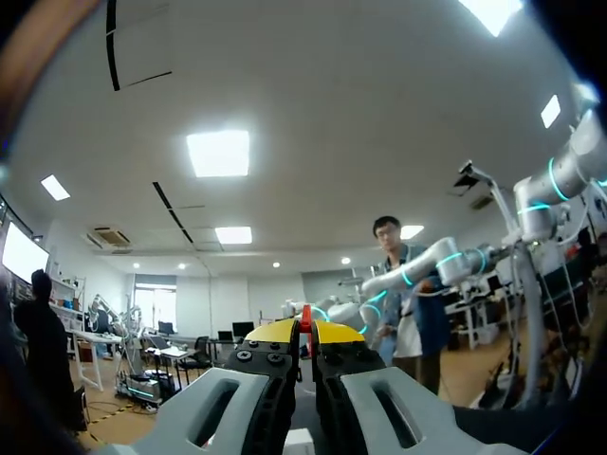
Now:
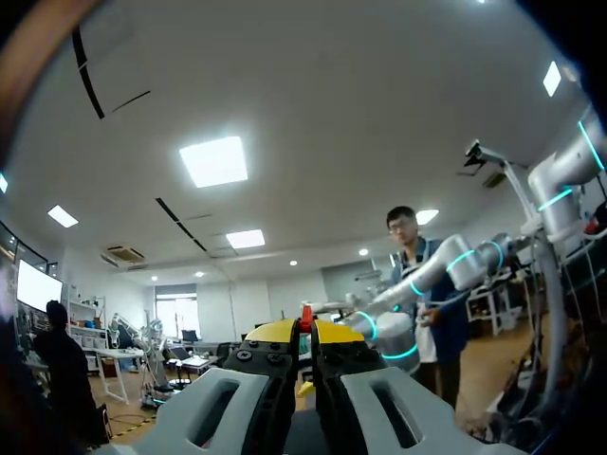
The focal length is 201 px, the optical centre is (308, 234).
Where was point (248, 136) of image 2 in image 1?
[256, 133]
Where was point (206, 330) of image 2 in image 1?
[182, 323]
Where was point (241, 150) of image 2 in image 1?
[247, 145]
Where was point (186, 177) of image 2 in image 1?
[188, 165]
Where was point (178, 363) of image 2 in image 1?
[157, 352]
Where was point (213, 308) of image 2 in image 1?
[192, 302]
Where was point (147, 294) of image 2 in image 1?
[127, 281]
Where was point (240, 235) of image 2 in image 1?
[229, 231]
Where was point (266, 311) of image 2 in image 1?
[244, 309]
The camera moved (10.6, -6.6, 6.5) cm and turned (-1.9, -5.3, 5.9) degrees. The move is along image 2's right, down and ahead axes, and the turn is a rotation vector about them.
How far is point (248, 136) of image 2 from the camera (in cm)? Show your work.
In image 1: (256, 133)
Lens distortion: too large to triangulate
Depth ≈ 158.3 cm
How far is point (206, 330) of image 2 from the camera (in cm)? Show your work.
In image 1: (182, 323)
Lens distortion: too large to triangulate
Depth ≈ 461.1 cm
